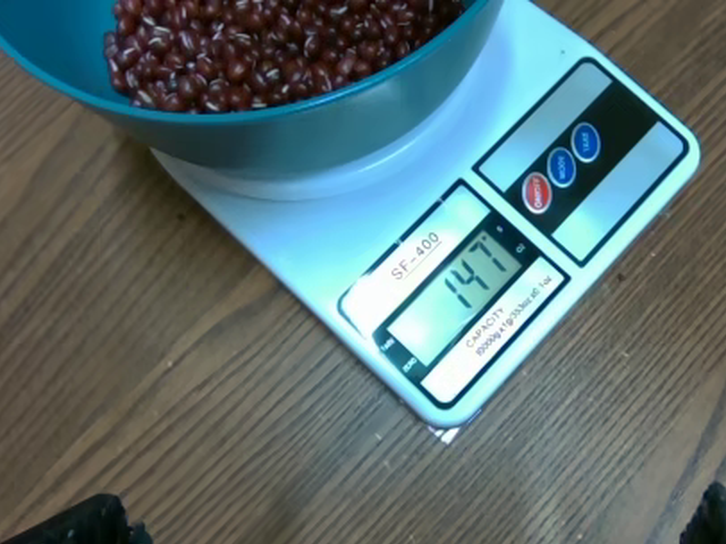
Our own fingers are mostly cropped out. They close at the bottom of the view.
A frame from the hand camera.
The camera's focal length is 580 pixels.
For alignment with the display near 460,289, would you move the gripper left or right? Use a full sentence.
Compared with the jaws, the display near 460,289 is off to the right.
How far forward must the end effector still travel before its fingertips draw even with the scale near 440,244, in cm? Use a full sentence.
The forward offset of the scale near 440,244 from the gripper's fingertips along the gripper's pointing direction is 13.5 cm.
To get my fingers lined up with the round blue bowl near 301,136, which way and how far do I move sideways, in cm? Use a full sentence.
To line the gripper up with the round blue bowl near 301,136, it needs to move 3.0 cm left.
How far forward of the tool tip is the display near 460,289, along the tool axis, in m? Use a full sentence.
In the pointing direction, the distance still to close between the jaws and the display near 460,289 is 0.125 m.
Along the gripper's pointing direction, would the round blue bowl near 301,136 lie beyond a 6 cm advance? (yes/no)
yes
